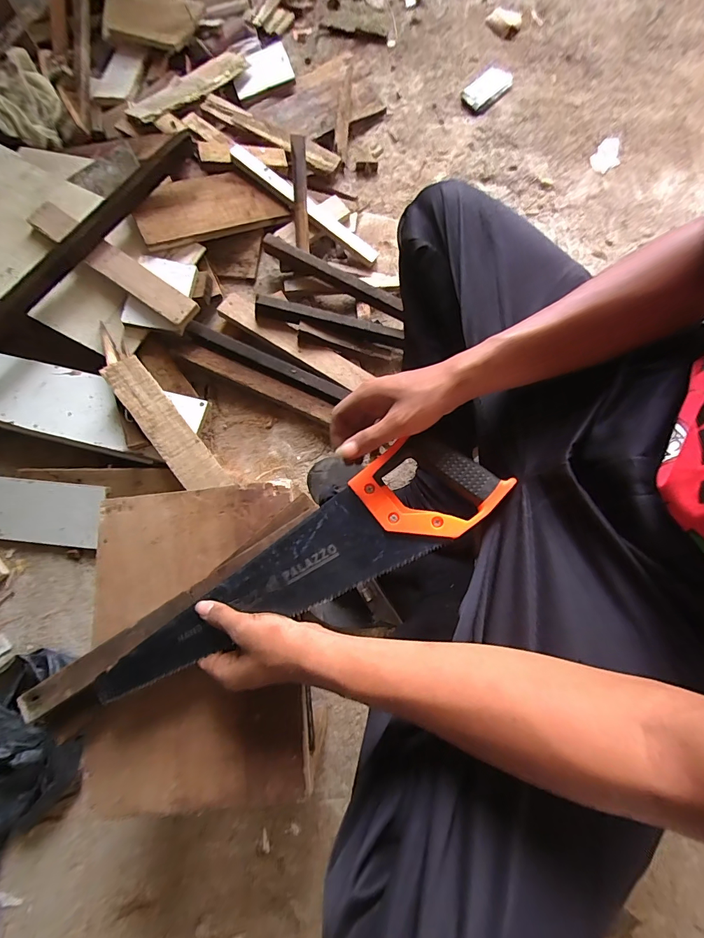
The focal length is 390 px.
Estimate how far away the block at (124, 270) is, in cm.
68.4
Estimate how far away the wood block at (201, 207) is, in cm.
74.9
